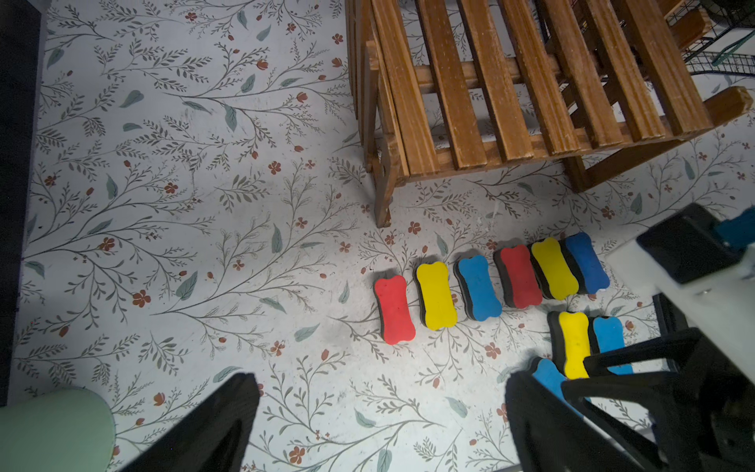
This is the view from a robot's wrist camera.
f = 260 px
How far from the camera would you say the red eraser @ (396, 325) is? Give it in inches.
~11.7 inches
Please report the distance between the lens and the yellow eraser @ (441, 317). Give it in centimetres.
~30.3 centimetres
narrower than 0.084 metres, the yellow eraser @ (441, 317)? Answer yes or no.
yes
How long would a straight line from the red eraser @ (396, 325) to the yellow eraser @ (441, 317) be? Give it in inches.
~2.1 inches
